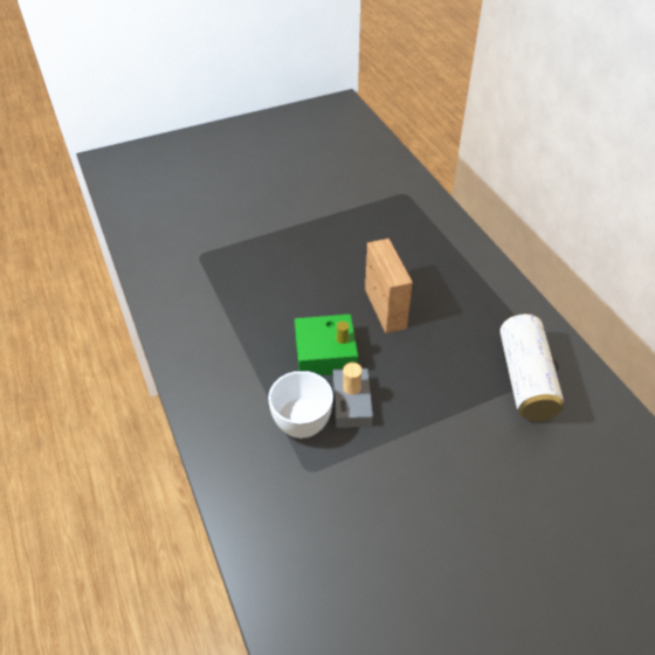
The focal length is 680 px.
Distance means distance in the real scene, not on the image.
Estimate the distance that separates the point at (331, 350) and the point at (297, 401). 7.8 cm
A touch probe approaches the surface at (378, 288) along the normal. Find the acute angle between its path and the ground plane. 0°
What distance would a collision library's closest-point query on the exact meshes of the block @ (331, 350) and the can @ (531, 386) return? 18.8 cm
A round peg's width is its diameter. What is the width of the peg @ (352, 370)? 2.1 cm
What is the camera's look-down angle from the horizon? 48°
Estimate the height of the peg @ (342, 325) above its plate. 2.6 cm
